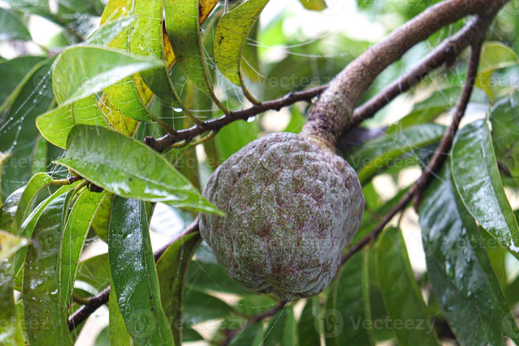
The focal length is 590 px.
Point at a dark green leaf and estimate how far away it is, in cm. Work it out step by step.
Position in the image: (130, 168)
Opposite edges: (67, 140), (220, 212)
Size in the image = √((220 − 67)² + (212 − 140)²) = 169 px
True size ≈ 7.6 cm
Distance = focal length × true size ÷ size in the image = 590 × 7.6 ÷ 169 = 26.5 cm
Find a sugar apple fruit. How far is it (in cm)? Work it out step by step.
Position in the image: (281, 215)
Opposite edges: (254, 291), (310, 140)
Size in the image = √((310 − 254)² + (291 − 140)²) = 161 px
True size ≈ 8.7 cm
Distance = focal length × true size ÷ size in the image = 590 × 8.7 ÷ 161 = 31.9 cm
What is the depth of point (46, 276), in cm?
28.7
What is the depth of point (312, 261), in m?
0.312
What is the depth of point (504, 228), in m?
0.345
